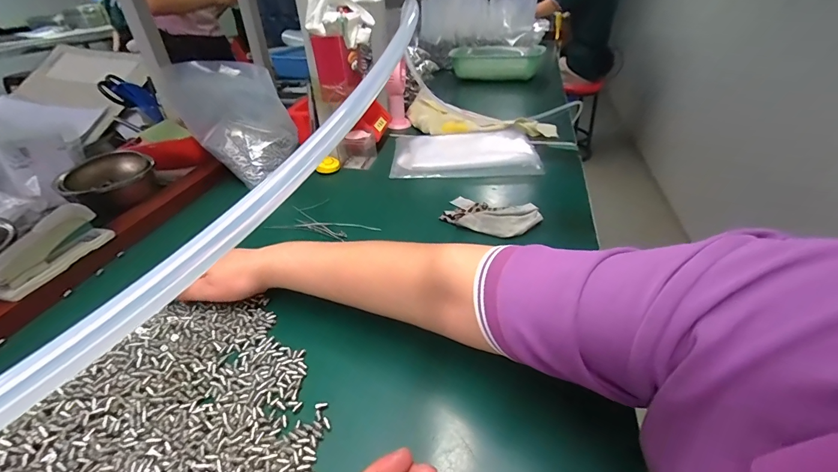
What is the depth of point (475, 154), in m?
0.68
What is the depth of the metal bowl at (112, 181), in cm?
56.8
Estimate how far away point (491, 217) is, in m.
0.51
